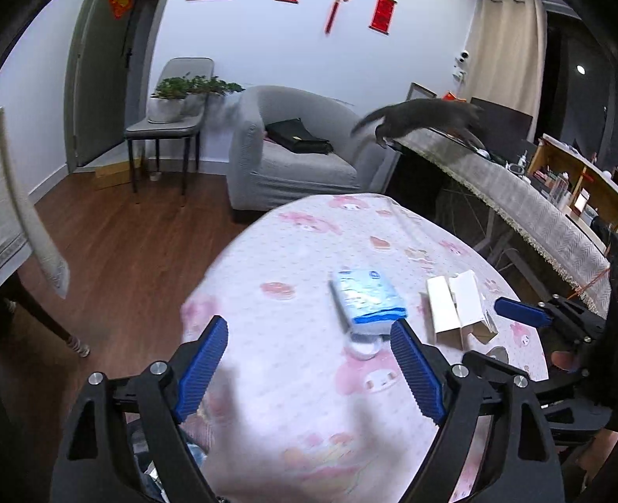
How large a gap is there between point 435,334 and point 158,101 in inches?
54.16

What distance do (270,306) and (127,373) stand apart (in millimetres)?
643

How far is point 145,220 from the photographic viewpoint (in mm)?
1002

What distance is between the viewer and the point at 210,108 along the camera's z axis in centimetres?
124.6

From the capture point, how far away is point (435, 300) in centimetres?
22.2

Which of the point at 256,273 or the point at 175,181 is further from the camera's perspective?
the point at 175,181

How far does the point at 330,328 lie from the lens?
0.196 meters

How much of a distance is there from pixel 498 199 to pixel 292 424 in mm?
1065

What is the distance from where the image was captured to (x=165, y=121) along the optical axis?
3.168 ft

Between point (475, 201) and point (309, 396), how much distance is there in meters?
1.629

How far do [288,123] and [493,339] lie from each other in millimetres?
1364

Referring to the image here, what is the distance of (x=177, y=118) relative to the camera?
101.3 cm

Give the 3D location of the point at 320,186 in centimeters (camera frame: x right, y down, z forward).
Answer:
(5.4, -29.7, 107.6)

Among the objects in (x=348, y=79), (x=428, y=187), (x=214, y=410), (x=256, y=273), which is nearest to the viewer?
(x=214, y=410)

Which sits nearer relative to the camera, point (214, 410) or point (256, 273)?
point (214, 410)

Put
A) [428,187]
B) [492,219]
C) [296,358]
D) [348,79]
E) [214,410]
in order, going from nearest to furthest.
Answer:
[214,410]
[296,358]
[492,219]
[348,79]
[428,187]

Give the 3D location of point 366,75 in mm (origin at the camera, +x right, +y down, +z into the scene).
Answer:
(379, -1167, 1249)

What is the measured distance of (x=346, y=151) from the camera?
1183 millimetres

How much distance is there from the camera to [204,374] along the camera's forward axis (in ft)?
0.265

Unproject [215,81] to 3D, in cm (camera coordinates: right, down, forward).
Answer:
(-50.7, -93.1, 100.5)

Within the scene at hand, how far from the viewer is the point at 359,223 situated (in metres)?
0.353

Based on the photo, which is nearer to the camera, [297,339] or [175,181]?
[297,339]

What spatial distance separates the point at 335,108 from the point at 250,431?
1492 millimetres
